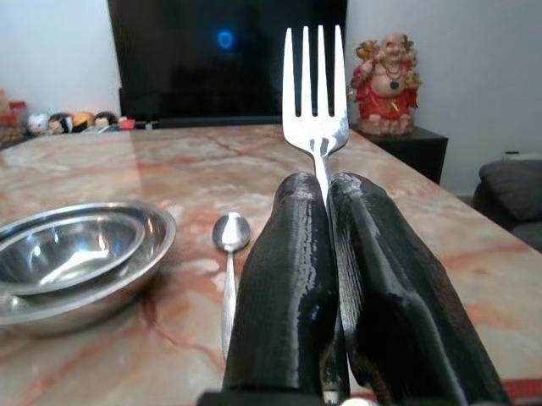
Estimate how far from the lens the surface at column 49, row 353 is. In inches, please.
about 9.2 in
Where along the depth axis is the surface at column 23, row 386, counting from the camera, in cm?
about 21.3 cm
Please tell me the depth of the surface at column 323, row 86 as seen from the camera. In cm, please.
about 13.1 cm
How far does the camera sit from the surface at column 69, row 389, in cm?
about 21.0 cm
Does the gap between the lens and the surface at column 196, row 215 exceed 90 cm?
no
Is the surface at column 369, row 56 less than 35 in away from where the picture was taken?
no
